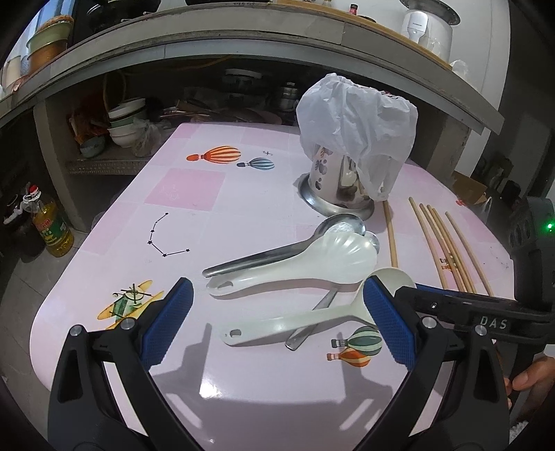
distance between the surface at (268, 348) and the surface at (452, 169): 74.8 centimetres
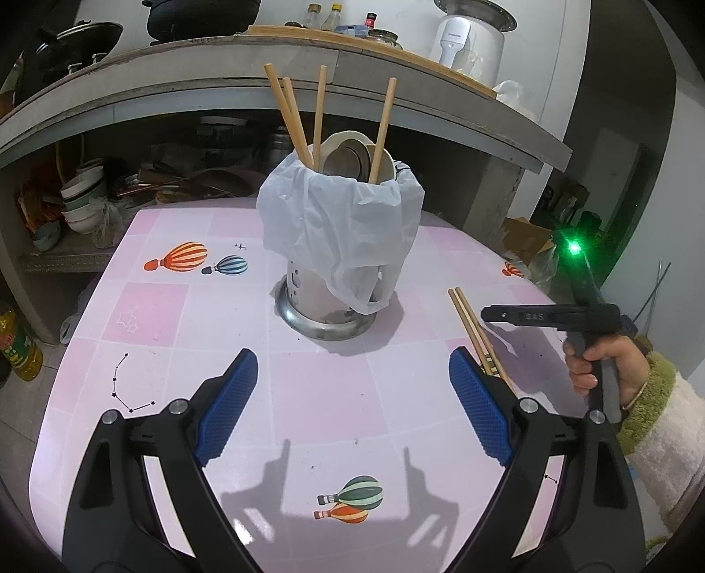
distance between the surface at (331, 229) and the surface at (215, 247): 24.0 centimetres
